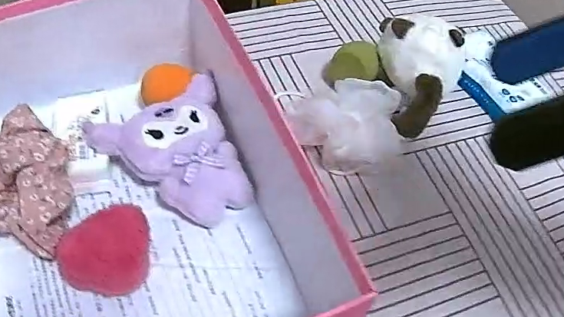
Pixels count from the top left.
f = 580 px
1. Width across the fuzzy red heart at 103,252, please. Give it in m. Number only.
0.057
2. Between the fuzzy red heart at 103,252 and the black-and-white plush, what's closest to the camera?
fuzzy red heart
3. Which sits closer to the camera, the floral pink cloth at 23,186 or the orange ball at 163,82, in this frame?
floral pink cloth
